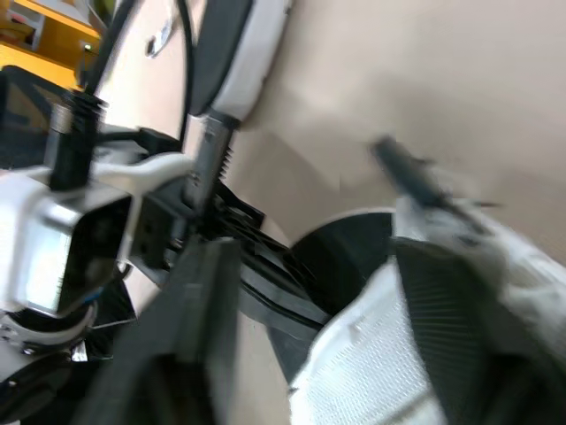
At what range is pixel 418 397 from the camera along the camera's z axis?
0.09m

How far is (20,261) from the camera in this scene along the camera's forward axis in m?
0.11

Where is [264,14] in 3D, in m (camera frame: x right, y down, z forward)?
(-0.011, -0.120, 0.205)

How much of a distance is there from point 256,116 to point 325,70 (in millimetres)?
62

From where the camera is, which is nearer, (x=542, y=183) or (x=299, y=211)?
(x=542, y=183)

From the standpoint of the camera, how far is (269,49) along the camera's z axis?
0.22 meters

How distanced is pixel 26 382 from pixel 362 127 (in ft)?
0.95

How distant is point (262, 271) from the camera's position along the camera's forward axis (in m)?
0.15

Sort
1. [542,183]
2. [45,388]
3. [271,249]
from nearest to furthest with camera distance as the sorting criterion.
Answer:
[542,183]
[271,249]
[45,388]

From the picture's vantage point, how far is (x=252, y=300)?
0.482 feet

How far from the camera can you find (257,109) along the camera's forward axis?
9.43 inches

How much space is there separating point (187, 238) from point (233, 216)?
0.03 meters

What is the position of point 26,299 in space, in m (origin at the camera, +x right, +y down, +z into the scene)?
(-0.085, 0.028, 0.113)

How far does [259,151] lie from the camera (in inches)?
9.09

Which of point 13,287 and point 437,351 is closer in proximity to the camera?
point 437,351

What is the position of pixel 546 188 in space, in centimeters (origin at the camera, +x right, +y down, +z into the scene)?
(8.1, -0.8, 10.4)

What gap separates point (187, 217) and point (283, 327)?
0.07 metres

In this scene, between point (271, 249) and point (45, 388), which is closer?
point (271, 249)

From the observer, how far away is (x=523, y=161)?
11.1 centimetres

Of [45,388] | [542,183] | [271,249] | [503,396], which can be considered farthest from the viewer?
[45,388]

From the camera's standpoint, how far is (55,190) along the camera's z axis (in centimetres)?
11.5

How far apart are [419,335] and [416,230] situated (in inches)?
1.37

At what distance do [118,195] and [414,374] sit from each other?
123 mm
